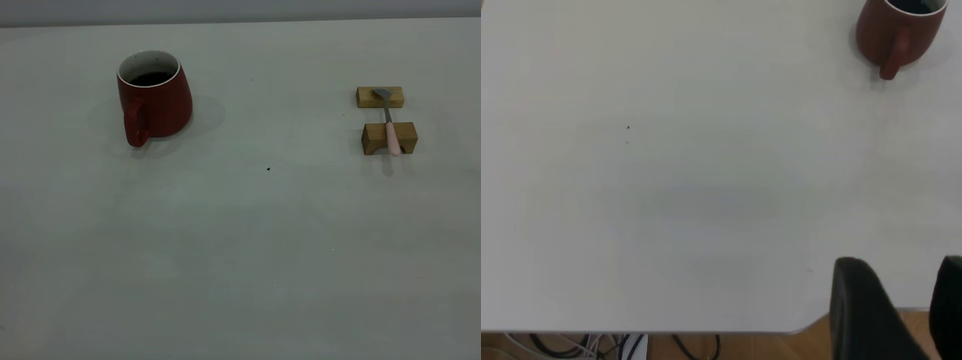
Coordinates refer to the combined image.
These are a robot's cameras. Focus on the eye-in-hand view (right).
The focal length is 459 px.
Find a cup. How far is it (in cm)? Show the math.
Pixel: (903, 30)
Opposite edges: (856, 40), (933, 40)
Apparent size = 933 − 856 = 77 px
Real size ≈ 9.0 cm
Distance from the camera = focal length × real size ÷ apparent size = 459 × 9.0 ÷ 77 = 53.6 cm
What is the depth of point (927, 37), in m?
0.532
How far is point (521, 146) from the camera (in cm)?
51.9
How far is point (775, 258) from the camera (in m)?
0.470
